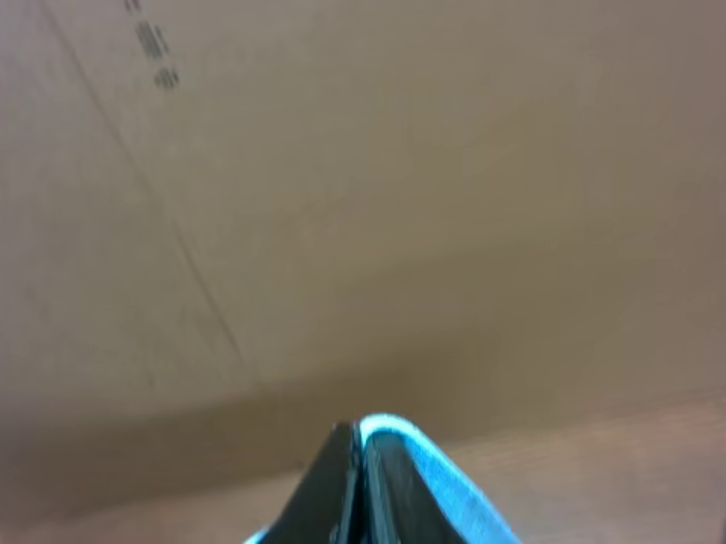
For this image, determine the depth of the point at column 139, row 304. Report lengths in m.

0.434 m.

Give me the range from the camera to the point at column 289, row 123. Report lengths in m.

0.344 m.

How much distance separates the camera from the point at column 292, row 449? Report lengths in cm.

62.8 cm.

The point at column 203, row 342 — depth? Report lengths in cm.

47.7 cm.

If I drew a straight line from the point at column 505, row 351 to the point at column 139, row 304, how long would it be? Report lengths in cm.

37.9 cm.

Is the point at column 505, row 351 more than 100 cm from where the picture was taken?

No.

